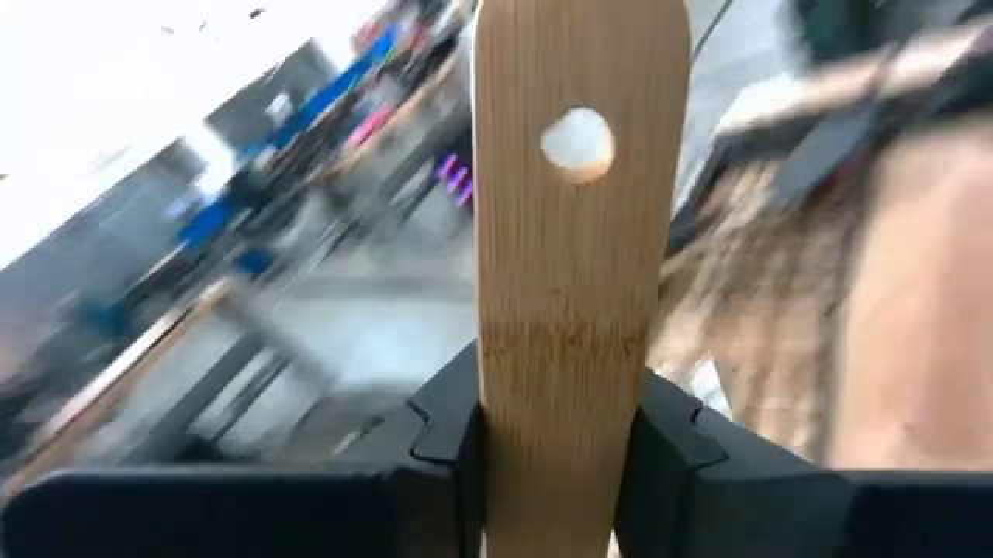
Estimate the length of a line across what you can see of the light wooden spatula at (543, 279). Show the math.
True span: about 2.3 cm
Opposite edges: (478, 279), (655, 279)
Apparent span = 655 - 478 = 177 px
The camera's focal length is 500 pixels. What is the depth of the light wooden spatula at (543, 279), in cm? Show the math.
Depth = focal length * true span / apparent span = 500 * 2.3 / 177 = 6.5 cm
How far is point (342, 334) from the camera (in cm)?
348.9
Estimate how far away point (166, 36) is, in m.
3.091
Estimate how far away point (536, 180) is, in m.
0.060
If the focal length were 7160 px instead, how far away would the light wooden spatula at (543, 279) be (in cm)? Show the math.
Depth = focal length * true span / apparent span = 7160 * 2.3 / 177 = 93.0 cm
